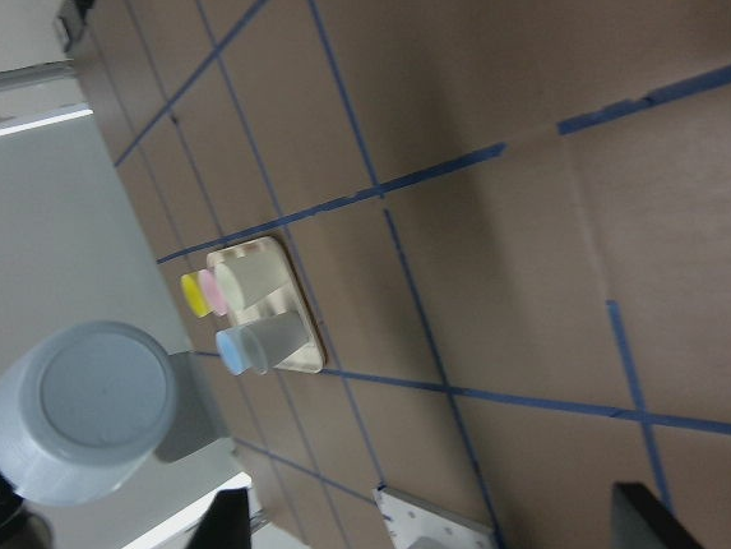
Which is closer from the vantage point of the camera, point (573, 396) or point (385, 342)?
point (573, 396)

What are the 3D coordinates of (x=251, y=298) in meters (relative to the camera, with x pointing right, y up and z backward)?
(-0.161, -0.034, -0.844)

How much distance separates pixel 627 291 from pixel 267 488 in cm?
122.0

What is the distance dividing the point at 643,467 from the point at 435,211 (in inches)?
11.45

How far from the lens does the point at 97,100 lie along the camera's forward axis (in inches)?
50.90

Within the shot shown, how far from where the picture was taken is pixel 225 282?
86.0cm

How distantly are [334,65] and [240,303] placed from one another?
0.381 meters

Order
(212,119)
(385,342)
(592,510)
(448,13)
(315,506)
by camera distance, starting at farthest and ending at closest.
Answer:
(315,506)
(212,119)
(385,342)
(592,510)
(448,13)

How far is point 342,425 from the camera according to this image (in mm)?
943

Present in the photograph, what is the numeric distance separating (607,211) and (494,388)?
24.9 cm

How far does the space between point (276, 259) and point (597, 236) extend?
524 mm

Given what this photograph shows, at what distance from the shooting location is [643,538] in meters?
0.124

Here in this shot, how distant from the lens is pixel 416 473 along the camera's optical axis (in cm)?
80.8

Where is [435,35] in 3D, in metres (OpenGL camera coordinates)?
(0.058, 0.196, -0.483)

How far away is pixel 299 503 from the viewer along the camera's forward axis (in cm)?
130.3

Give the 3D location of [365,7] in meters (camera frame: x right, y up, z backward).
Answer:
(0.000, 0.241, -0.535)

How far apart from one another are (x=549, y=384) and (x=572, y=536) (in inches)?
7.30

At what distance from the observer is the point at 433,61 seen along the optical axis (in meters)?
0.497

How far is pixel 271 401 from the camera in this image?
117.7cm

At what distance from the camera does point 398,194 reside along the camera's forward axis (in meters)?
0.602

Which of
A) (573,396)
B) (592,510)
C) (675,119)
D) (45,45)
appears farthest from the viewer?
(45,45)

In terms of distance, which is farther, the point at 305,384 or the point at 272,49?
the point at 305,384
